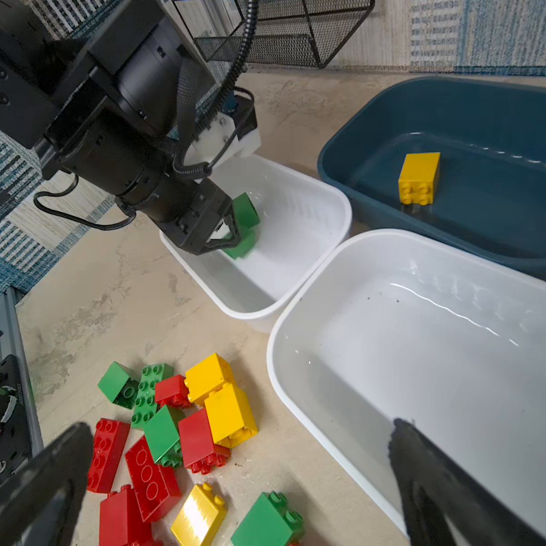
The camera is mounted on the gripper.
[request] If I exchange the positions of the green lego at pixel (272, 526) and the small green brick at pixel (163, 435), which way does the green lego at pixel (272, 526) travel in this photo, right or left?
[reply] left
[request] If the green lego at pixel (272, 526) were moved slightly rightward in the frame, would it get farther from the small green brick at pixel (163, 435) in the image?
[reply] yes
[request] Scanning the photo from top to bottom, do you reach the yellow lego at pixel (421, 169) after the green lego at pixel (272, 526)?
[reply] no
